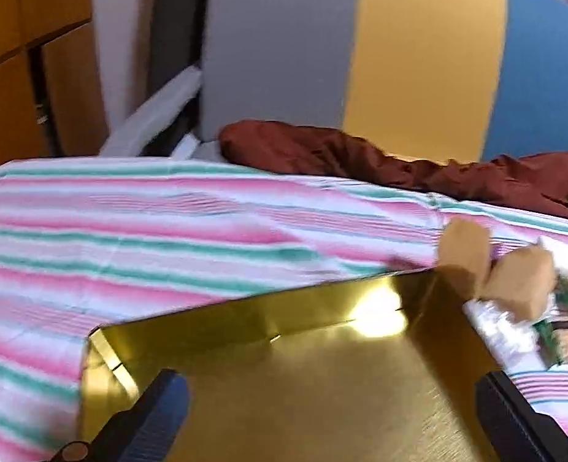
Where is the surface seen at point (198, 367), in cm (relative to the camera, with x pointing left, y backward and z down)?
(6.9, -27.6, 10.5)

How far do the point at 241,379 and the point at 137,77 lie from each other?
4.236 ft

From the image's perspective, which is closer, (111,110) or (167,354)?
(167,354)

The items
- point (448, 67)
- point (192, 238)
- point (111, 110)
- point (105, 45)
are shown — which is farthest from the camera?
point (111, 110)

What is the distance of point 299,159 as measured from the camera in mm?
546

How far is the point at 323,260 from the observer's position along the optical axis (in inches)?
14.23

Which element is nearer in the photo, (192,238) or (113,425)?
(113,425)

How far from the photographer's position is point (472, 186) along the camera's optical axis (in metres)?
0.463

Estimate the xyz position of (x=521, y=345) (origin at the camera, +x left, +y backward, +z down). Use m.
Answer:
(-0.195, -0.256, 0.093)

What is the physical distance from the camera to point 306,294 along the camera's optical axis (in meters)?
0.277

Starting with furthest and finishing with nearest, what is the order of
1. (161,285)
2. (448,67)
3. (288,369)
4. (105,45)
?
(105,45)
(448,67)
(161,285)
(288,369)

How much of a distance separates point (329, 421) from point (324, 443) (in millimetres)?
18

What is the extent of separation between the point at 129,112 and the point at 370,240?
125.6 centimetres

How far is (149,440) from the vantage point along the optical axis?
0.082m

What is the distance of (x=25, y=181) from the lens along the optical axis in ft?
1.654

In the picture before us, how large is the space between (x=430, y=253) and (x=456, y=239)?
95 mm

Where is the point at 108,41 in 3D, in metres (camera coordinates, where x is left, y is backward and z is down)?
(0.654, -1.144, -0.694)

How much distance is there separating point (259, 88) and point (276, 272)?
698 millimetres

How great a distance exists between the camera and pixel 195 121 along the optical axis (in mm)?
1007

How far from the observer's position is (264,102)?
936 millimetres

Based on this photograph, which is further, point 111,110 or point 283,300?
point 111,110

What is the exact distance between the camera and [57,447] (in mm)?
217

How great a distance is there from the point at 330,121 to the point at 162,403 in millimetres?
917
